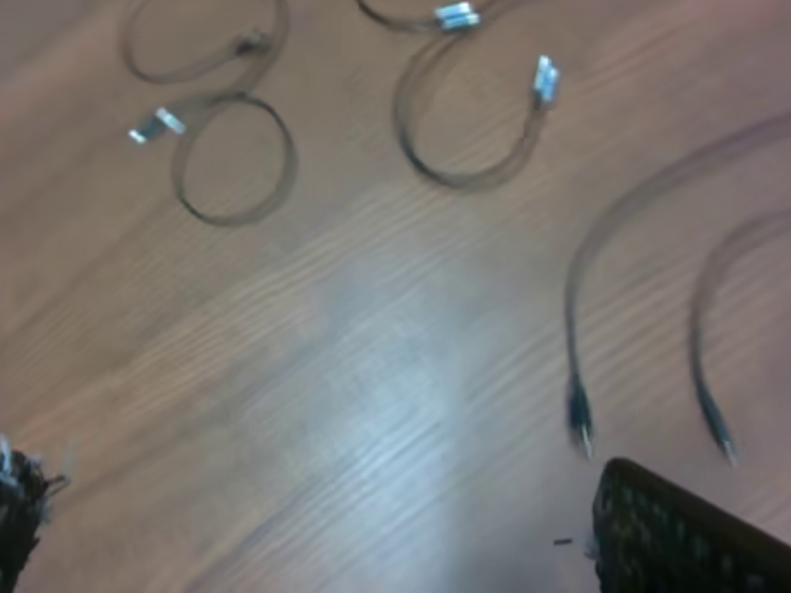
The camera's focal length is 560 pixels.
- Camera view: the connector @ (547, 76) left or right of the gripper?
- Right!
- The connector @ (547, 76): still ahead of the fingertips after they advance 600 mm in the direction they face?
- no
